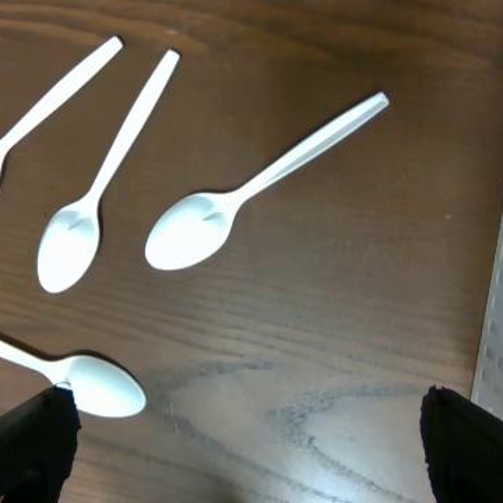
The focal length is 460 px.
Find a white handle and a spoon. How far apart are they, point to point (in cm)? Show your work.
White handle: pixel (98, 57), depth: about 27.7 cm
Spoon: pixel (192, 229), depth: about 27.5 cm
Offset in the image plane: about 12.0 cm
Depth offset = 27.7 - 27.5 = 0.2 cm
Straight-line distance = sqrt(offset in the image plane^2 + depth offset^2) = sqrt(12.0^2 + 0.2^2) = 12.0 cm
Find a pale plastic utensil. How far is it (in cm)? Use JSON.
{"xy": [108, 393], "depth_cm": 29.1}
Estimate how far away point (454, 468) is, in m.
0.082
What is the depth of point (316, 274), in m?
0.268
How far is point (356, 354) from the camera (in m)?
0.268
